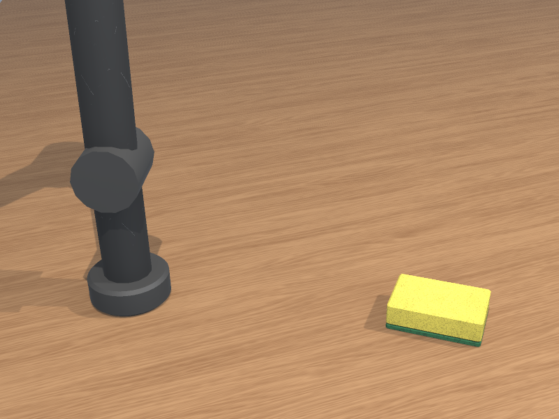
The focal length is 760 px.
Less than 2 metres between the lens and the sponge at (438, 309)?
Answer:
yep
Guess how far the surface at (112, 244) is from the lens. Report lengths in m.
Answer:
0.849 metres
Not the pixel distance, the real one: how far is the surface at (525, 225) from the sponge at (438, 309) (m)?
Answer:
0.290 metres
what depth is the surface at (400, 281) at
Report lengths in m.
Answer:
0.870 metres
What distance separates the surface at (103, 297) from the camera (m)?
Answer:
0.865 metres
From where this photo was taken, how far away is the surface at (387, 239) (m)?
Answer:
1.017 metres
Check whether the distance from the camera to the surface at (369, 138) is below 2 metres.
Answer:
yep
